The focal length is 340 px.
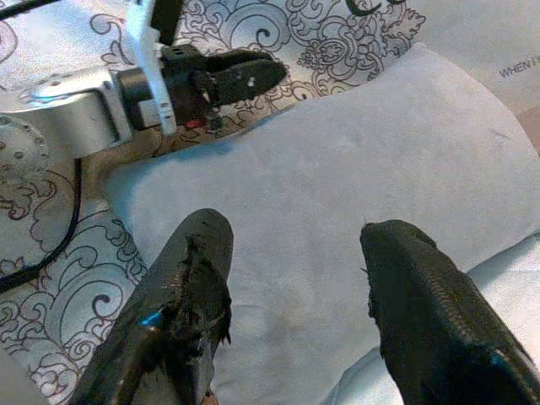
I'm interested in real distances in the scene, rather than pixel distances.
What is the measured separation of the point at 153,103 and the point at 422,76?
0.265 meters

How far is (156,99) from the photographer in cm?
25.2

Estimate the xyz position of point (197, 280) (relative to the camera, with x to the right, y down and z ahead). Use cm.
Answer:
(-1.4, 1.6, 6.9)

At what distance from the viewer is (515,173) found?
1.026ft

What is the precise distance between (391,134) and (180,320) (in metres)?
0.276

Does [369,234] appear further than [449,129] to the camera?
No

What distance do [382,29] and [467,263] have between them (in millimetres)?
261

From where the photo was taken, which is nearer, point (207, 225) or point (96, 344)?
point (207, 225)

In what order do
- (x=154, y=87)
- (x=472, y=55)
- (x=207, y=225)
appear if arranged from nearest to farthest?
1. (x=207, y=225)
2. (x=154, y=87)
3. (x=472, y=55)

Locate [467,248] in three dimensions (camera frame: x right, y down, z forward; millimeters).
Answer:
(167, 41, 291)

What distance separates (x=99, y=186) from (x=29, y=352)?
0.147m

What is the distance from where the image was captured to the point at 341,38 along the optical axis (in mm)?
363

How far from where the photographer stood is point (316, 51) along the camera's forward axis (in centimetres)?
35.3

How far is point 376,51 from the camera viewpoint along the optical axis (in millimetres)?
375

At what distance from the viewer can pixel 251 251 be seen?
0.245m

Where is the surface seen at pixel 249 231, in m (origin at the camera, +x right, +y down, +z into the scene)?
(-0.015, 0.023, 0.251)

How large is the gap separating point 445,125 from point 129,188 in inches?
11.01

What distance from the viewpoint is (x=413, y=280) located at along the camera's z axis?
2.72 inches

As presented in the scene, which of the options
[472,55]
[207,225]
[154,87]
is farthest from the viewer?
[472,55]

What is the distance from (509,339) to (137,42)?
0.244m

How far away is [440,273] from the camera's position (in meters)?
0.069

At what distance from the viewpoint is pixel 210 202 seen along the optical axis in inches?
10.32

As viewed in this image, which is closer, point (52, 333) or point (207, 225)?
point (207, 225)
